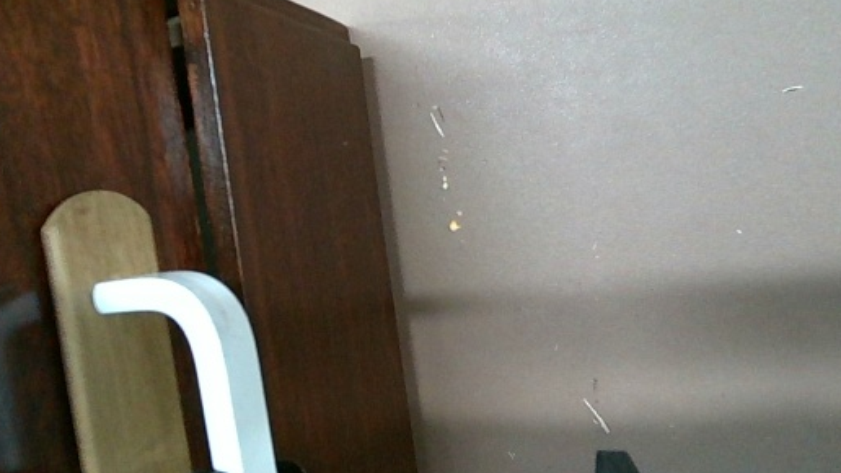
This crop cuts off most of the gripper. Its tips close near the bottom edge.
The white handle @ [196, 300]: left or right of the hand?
left

